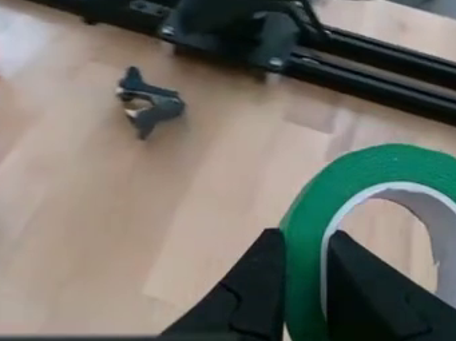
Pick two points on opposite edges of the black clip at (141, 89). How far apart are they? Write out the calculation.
Real span ≈ 5.4 cm
Edges: (127, 68), (162, 120)
Span in the image = √((162 − 127)² + (120 − 68)²) = 63 px
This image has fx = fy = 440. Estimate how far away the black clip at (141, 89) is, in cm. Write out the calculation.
Distance from the camera = focal length × real span ÷ span in the image = 440 × 5.4 ÷ 63 = 37.7 cm
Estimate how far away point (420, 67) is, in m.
0.44
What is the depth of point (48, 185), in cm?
32.0
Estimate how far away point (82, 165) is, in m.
0.33
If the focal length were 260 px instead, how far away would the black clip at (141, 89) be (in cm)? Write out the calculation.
Distance from the camera = focal length × real span ÷ span in the image = 260 × 5.4 ÷ 63 = 22.3 cm
